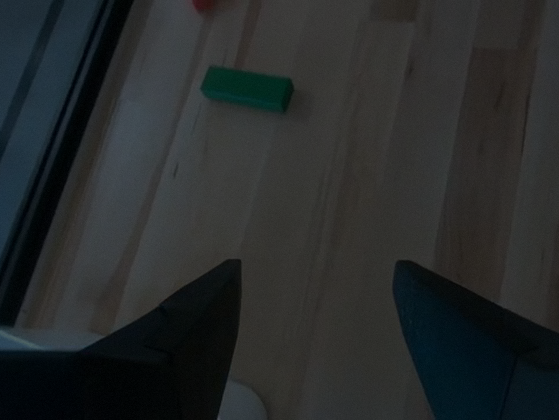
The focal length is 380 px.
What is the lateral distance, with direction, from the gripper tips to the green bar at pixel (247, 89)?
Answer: 4.5 cm to the left
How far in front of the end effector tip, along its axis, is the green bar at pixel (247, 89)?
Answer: 22.4 cm
